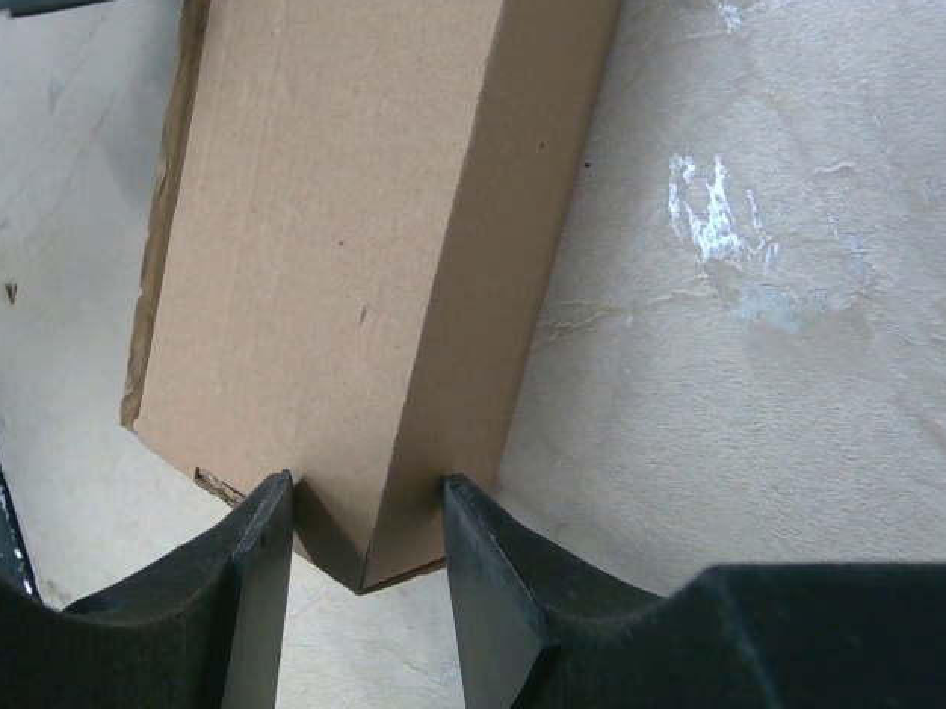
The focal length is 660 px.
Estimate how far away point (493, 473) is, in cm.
17.2
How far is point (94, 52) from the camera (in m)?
0.31
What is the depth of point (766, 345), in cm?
13.5
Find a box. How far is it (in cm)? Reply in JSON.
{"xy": [378, 112], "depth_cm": 13.5}
